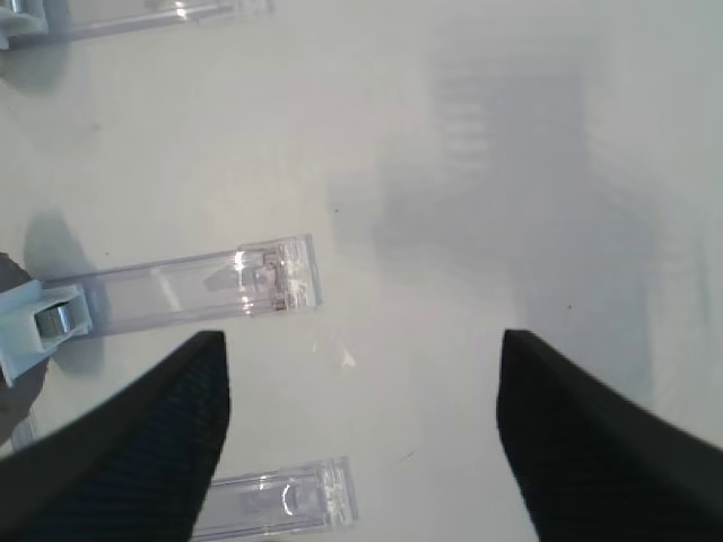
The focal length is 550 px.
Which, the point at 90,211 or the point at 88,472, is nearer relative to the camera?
the point at 88,472

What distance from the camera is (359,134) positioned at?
0.901 feet

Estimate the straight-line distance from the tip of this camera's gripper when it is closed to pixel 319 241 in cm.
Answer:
16.7

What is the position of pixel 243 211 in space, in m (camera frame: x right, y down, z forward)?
(-0.062, -0.022, 0.282)

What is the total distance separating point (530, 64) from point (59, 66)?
0.228 meters

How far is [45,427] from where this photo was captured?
30.5 cm

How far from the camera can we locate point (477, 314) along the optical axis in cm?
29.0

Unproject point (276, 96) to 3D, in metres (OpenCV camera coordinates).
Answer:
(-0.044, -0.077, 0.272)

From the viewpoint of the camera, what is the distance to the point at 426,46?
0.267 meters

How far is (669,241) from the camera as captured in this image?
28.2 cm

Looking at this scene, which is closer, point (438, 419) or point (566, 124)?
point (566, 124)

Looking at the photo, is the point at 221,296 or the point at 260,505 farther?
the point at 260,505

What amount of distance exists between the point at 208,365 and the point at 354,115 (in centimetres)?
19.1

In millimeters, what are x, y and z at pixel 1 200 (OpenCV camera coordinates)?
(-185, -27, 283)

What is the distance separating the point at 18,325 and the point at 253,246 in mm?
110

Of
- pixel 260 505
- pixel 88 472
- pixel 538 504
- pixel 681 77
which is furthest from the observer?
pixel 260 505

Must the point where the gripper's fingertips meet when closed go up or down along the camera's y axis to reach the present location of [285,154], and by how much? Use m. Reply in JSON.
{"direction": "up", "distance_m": 0.075}

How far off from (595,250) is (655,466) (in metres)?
0.232

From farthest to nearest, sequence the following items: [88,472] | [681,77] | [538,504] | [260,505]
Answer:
[260,505]
[681,77]
[538,504]
[88,472]

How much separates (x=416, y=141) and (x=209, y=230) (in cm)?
11.5

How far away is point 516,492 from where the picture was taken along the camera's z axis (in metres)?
0.308

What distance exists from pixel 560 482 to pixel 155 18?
0.872 feet

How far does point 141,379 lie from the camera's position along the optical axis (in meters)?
0.095

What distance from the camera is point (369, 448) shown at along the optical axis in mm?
305

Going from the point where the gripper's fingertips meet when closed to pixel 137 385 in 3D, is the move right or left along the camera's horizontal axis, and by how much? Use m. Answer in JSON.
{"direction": "left", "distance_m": 0.038}

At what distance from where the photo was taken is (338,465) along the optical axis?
1.007 feet

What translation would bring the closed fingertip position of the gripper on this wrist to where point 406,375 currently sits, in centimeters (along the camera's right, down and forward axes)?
(2.3, 4.0, 17.5)
